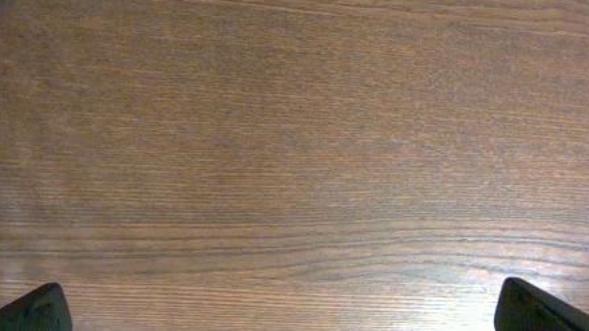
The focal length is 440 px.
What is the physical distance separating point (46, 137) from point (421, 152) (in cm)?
23.4

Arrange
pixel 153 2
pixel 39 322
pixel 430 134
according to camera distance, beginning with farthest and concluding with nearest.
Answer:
pixel 430 134 > pixel 153 2 > pixel 39 322

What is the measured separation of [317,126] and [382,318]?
0.132m

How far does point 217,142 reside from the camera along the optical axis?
0.886 feet

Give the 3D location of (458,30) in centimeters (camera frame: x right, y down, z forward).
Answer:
(10.7, -8.8, 28.2)

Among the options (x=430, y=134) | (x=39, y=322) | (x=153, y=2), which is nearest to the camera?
(x=39, y=322)

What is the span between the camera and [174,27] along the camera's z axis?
0.862ft

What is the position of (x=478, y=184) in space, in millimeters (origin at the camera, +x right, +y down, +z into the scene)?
(122, 12, 290)

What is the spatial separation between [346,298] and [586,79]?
21.9 cm

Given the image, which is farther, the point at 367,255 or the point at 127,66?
the point at 367,255

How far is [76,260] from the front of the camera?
10.45 inches

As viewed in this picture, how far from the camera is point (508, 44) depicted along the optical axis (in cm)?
28.6

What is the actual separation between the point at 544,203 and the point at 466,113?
8.2cm

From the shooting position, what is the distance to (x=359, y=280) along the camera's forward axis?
285 millimetres

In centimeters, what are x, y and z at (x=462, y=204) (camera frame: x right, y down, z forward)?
(11.1, 2.5, 28.9)

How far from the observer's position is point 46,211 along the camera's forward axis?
26.2 cm

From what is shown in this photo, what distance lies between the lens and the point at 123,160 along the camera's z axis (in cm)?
26.5

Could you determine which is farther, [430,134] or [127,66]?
[430,134]

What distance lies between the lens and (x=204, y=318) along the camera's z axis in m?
0.276

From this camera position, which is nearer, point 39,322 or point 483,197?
point 39,322

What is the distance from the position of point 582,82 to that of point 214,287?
0.279 m

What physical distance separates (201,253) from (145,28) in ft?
0.470

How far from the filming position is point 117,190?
0.265 meters
